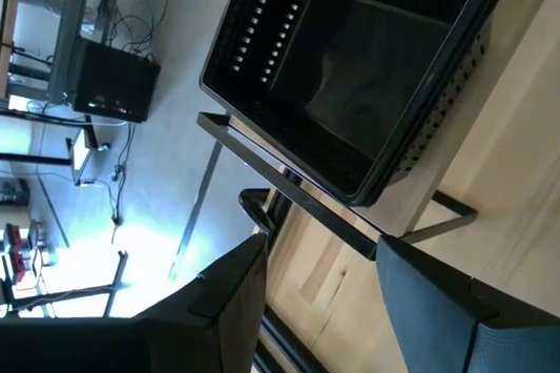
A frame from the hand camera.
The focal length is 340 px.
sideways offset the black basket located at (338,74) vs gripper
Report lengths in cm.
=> 1.6 cm to the right
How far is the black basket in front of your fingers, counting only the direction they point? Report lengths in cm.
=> About 13.9 cm
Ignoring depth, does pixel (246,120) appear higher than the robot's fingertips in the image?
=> Yes
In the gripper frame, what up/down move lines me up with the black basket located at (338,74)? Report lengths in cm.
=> 5.2 cm up
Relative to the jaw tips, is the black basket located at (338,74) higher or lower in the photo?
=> Higher
